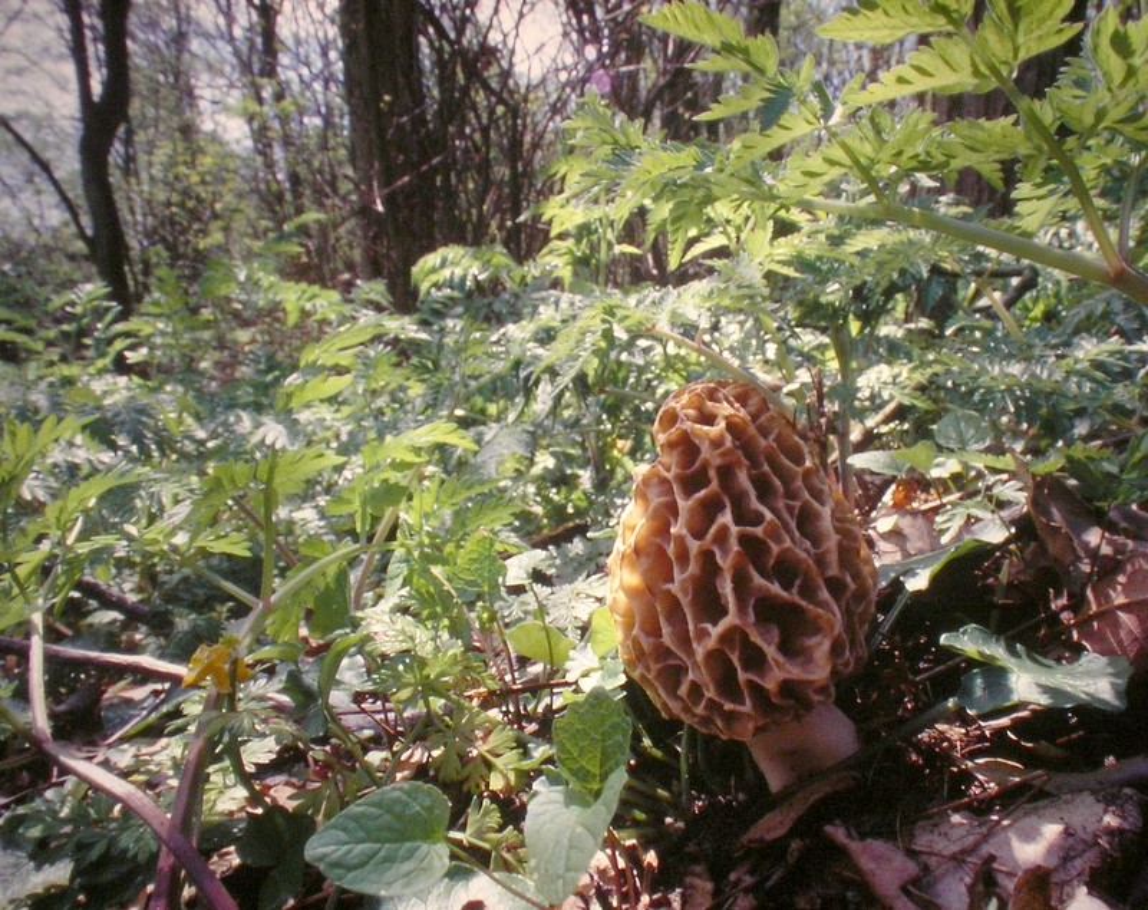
1. How long is the morel mushroom at <744, 583>, measured along its longest visible side (cm)? Reply in plain English.
About 11.2 centimetres.
2. How far does the white mushroom stem at <804, 745> lie from the point of view of this shot (cm)? Reply in plain English.
That's 26.8 centimetres.
3. Please check if the morel mushroom at <744, 583>'s width goes beyond 20 centimetres.
no
4. The green plant stem at <1051, 148> width (cm)? Reply in plain English.
It's about 0.3 centimetres across.
5. What's the as-the-crow-flies distance from the green fern-like leaf at <926, 75> to the morel mushroom at <744, 583> (cm)? Reply in plain English.
13.4 centimetres
6. What's the depth to the broad green leaf at <1035, 675> (cm)? Reply in plain English.
I'd estimate 24.7 centimetres.
